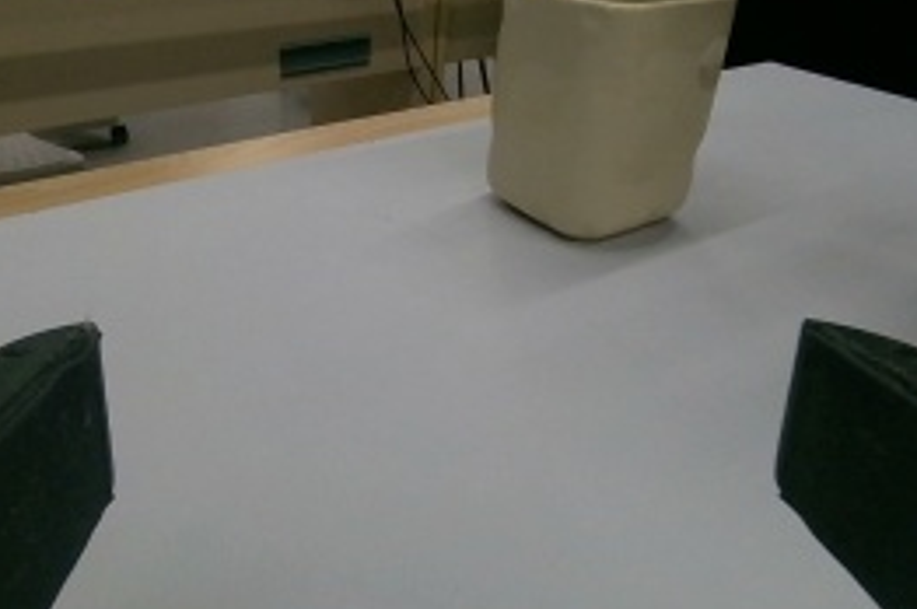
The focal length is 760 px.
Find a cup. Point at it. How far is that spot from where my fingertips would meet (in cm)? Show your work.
Where the fingertips would meet: at (426, 362), depth ≈ 11.4 cm
Cup: at (614, 33), depth ≈ 29.9 cm
Forward = object depth - fingertip depth = 29.9 - 11.4 = 18.5 cm
Right of the fingertips ≈ 9.0 cm
Down from the fingertips ≈ -11.8 cm
Total distance = sqrt(forward^2 + right^2 + down^2) = sqrt(18.5^2 + 9.0^2 + (-11.8)^2) = 23.7 cm
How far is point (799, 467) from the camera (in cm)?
9.6
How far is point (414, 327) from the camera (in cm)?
29.7
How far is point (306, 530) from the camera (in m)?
0.211
